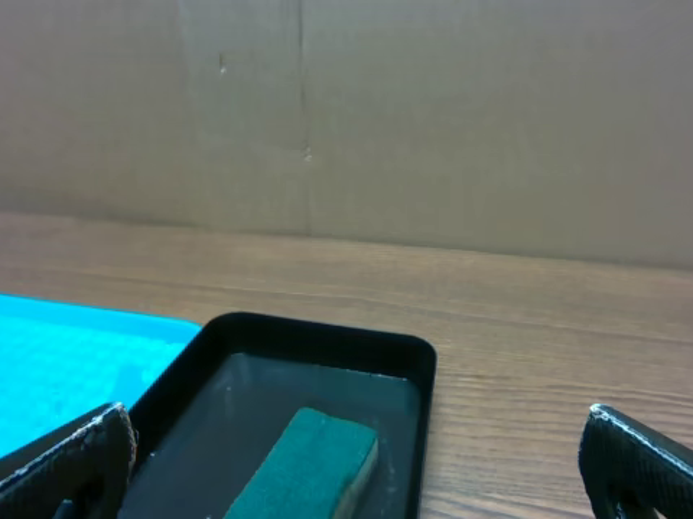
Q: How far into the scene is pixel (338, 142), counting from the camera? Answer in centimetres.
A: Estimated at 59 centimetres.
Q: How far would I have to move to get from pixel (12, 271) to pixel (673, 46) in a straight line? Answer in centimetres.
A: 78 centimetres
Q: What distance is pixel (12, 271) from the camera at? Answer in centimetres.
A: The depth is 56 centimetres.
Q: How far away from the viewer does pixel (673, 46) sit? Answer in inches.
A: Close to 19 inches.
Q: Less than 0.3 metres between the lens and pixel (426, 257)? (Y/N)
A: N
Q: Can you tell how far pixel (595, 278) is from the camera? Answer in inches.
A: 22 inches, roughly.
